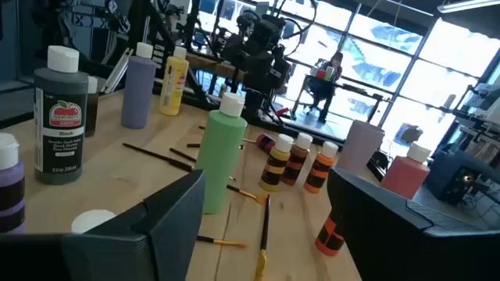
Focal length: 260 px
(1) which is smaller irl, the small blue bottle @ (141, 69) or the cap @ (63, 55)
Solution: the cap
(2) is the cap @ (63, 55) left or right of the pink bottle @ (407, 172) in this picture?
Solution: left
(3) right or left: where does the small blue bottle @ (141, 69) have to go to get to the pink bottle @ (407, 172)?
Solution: right
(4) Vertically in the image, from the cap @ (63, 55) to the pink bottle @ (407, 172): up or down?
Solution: down
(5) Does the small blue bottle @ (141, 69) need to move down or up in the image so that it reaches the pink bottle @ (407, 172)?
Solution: down
